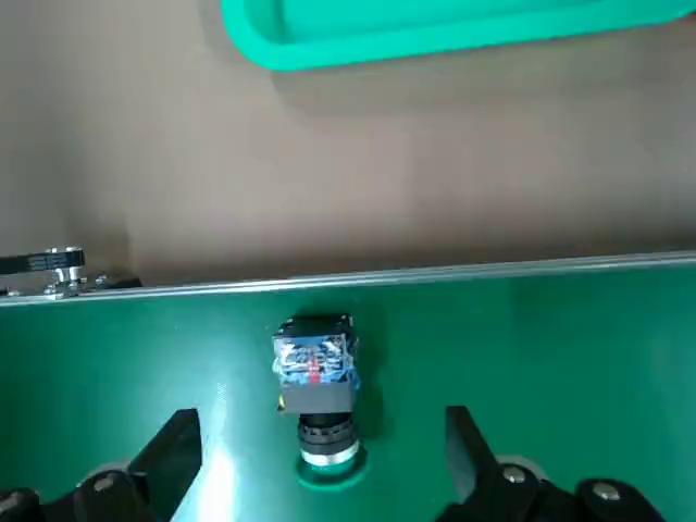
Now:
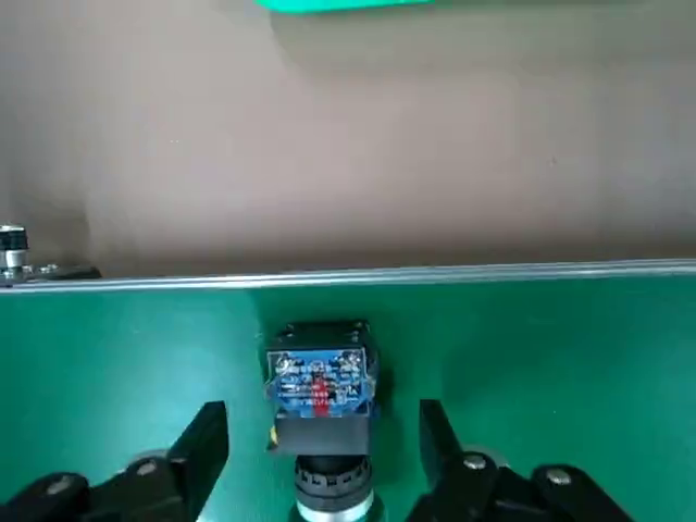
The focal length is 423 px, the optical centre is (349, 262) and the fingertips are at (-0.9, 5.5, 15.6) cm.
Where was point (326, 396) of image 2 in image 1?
[317, 369]
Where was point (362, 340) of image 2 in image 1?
[343, 328]
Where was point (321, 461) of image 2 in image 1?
[317, 418]
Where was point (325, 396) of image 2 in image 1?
[317, 369]
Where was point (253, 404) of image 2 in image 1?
[266, 377]
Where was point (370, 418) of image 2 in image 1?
[351, 384]
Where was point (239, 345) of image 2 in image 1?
[252, 334]
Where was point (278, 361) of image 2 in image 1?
[282, 345]
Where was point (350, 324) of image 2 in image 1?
[338, 316]
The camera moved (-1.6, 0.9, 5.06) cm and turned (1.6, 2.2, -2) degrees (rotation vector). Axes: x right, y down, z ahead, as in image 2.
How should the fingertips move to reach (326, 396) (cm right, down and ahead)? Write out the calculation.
Match in image 1: (317, 369)
Lens distortion: small
Without the rotation = (317, 369) rotated by (-1.6, -2.2, 2) degrees = (296, 381)
Parallax in x = 296 − 326 = -30 px
Pixels from centre = 296 − 349 = -53 px
Depth = (focal length × move right − pixels from centre × move ahead) ÷ parallax = (423 × (-1.6) − (-53) × 5.06) ÷ (-30) = (-676.8 − (-268.18)) ÷ (-30) = -408.62 ÷ (-30) = 13.6 cm
Right of the camera = (x − centre x) × depth ÷ focal length = (326 − 349) × 13.6 ÷ 423 = -0.7 cm
Down from the camera = (y − centre y) × depth ÷ focal length = (396 − 262) × 13.6 ÷ 423 = 4.3 cm
Offset = (right, down, depth) − fingertips = (-0.7, 4.3, 13.6) − (-0.9, 5.5, 15.6) = (0.2, -1.2, -2.0) cm
Between the fingers? maybe
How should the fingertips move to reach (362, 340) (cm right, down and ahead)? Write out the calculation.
Match in image 1: (343, 328)
Lens distortion: small
Without the rotation = (343, 328) rotated by (-1.6, -2.2, 2) degrees = (324, 340)
Parallax in x = 324 − 362 = -38 px
Pixels from centre = 324 − 349 = -25 px
Depth = (focal length × move right − pixels from centre × move ahead) ÷ parallax = (423 × (-1.6) − (-25) × 5.06) ÷ (-38) = (-676.8 − (-126.5)) ÷ (-38) = -550.3 ÷ (-38) = 14.5 cm
Right of the camera = (x − centre x) × depth ÷ focal length = (362 − 349) × 14.5 ÷ 423 = 0.4 cm
Down from the camera = (y − centre y) × depth ÷ focal length = (340 − 262) × 14.5 ÷ 423 = 2.7 cm
Offset = (right, down, depth) − fingertips = (0.4, 2.7, 14.5) − (-0.9, 5.5, 15.6) = (1.3, -2.8, -1.1) cm
Between the fingers? no
